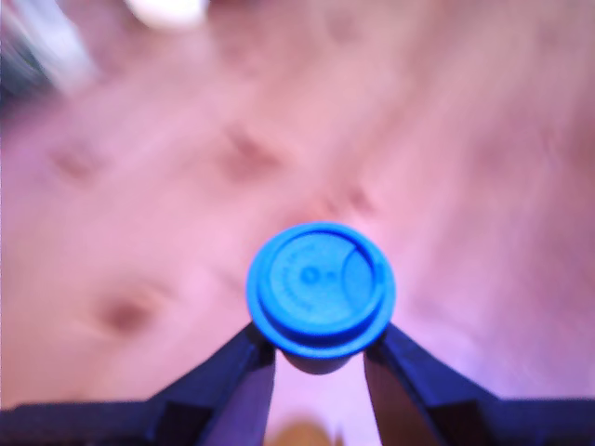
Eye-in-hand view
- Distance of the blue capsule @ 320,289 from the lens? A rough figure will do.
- Roughly 9 cm
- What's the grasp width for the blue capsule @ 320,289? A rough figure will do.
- Roughly 3 cm
